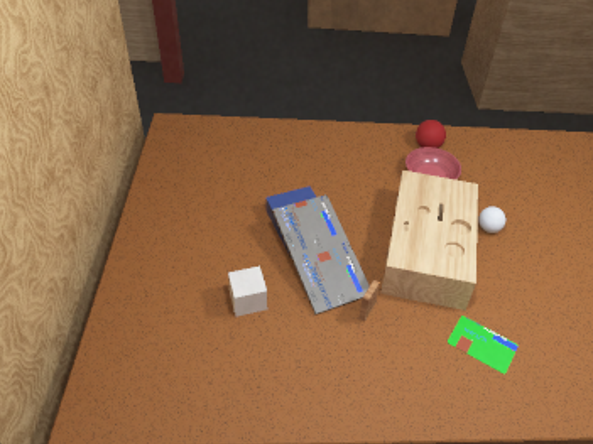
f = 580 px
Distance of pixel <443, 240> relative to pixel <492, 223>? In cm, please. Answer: 12.4 centimeters
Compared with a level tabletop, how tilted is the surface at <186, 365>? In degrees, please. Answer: 0 degrees
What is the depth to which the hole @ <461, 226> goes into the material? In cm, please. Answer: 1.0 centimeters
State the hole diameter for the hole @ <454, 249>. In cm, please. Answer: 3.0 centimeters
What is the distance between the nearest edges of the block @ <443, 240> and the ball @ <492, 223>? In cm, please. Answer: 1.3 centimeters
